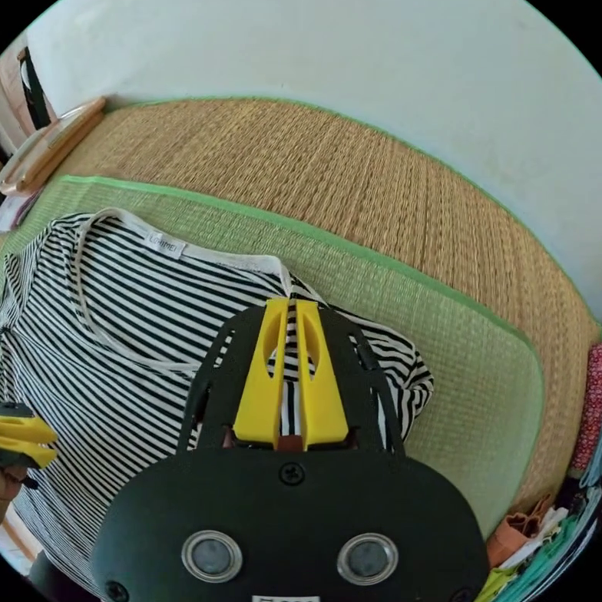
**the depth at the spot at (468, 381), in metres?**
Around 0.211 metres.

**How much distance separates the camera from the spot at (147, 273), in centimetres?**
Around 21.4 centimetres.

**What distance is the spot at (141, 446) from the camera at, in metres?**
Around 0.159 metres.

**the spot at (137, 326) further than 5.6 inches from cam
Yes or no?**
Yes.

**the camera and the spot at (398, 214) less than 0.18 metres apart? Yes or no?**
No.

